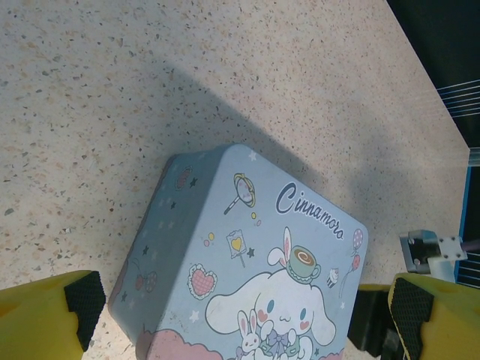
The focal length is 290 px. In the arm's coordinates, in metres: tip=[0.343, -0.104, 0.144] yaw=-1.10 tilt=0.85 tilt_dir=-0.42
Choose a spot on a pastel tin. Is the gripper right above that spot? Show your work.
Pastel tin: at (247, 247)
Spot straight below the gripper: (113, 233)
Gap right in the picture ≈ 0.052 m
Gap up in the picture ≈ -0.004 m
Picture right, in the arm's axes = (cos(yaw), sin(yaw)) = (cos(-1.10), sin(-1.10)) = (0.454, -0.891)
Picture up, in the arm's axes = (-sin(yaw), cos(yaw)) = (0.891, 0.454)
Move = gap right × picture right + gap up × picture up = 0.052 × (0.454, -0.891) + (-0.004) × (0.891, 0.454) = (0.020, -0.048) m
Goal = tip + move = (0.343, -0.104) + (0.020, -0.048) = (0.363, -0.152) m
Distance to move = √(0.020² + (-0.048)²) = 0.052 m
Lined up (within 0.02 m)? 0.052 ≥ 0.02, so no
